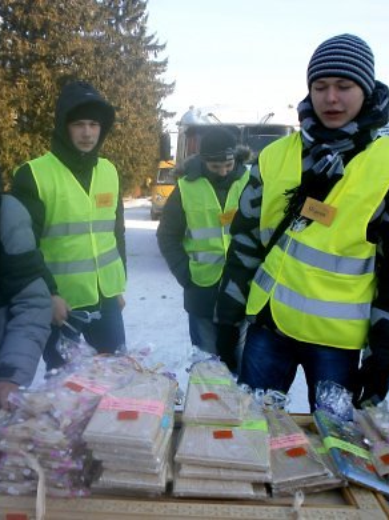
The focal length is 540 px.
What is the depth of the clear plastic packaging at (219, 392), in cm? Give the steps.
Edges: (214, 358), (214, 424)
Real size ~ 20.0 cm
Size in pixels = 424 - 358 = 66 px
Depth = focal length * real size / size in pixels = 540 * 20.0 / 66 = 163.6 cm
